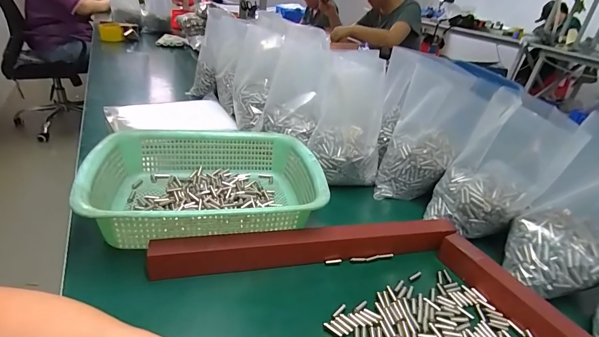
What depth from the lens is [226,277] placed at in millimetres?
389

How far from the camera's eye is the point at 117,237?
36.6 cm

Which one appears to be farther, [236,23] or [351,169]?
[236,23]

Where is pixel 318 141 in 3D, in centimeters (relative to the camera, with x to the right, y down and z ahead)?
(3.4, -4.7, 57.2)

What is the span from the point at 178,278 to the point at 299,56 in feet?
1.384

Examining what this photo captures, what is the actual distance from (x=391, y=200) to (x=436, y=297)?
0.217 m

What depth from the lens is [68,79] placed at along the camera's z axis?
211.1 centimetres

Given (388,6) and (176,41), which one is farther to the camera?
(388,6)

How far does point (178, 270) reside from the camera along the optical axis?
36.9cm

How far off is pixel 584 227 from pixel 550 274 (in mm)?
92

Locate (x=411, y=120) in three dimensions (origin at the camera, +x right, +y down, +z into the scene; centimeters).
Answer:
(19.0, -8.1, 56.1)

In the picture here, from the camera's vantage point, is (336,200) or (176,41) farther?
(176,41)

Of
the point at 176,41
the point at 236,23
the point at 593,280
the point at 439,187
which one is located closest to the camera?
the point at 593,280

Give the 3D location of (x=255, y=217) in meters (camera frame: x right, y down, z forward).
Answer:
(-0.053, 0.058, 0.396)

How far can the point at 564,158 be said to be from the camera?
0.389 m

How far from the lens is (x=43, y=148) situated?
2.071 m

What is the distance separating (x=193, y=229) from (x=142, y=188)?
16.4 cm

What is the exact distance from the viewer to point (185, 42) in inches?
55.12

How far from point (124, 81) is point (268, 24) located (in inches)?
30.97

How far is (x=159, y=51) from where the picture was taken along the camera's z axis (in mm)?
1372

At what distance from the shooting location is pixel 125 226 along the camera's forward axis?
0.357 metres

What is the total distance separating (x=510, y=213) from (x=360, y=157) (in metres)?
0.224

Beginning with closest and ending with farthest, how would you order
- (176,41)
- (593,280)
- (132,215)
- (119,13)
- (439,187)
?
(132,215), (593,280), (439,187), (176,41), (119,13)
